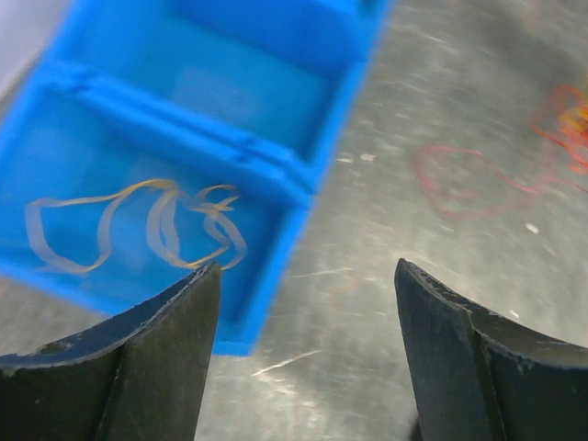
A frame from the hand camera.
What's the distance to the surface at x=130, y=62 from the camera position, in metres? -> 0.404 m
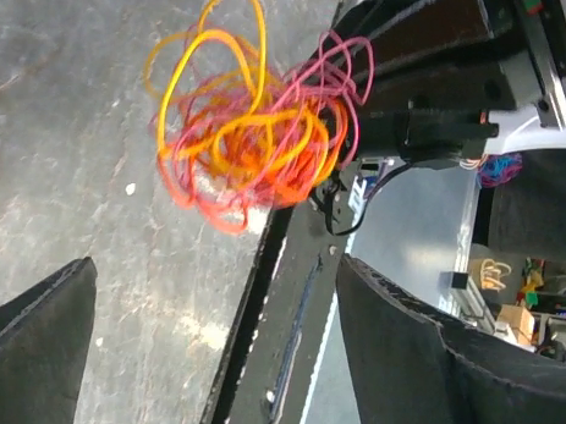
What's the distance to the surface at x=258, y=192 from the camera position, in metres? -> 0.200 m
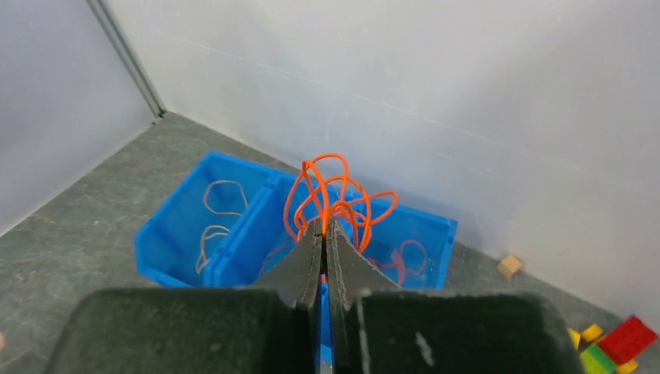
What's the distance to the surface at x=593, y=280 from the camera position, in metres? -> 0.495 m
